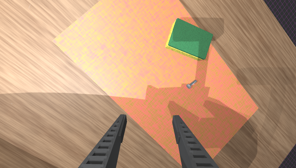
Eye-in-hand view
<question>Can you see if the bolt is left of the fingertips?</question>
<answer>no</answer>
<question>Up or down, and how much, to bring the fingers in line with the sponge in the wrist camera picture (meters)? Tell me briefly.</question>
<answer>Estimate: 0.065 metres up.</answer>
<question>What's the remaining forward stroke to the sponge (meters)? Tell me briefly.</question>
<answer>I'd say 0.163 metres.</answer>
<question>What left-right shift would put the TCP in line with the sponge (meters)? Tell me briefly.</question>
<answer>I'd say 0.084 metres to the right.</answer>
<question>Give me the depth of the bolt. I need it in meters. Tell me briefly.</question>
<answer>It's roughly 0.271 metres from the lens.</answer>
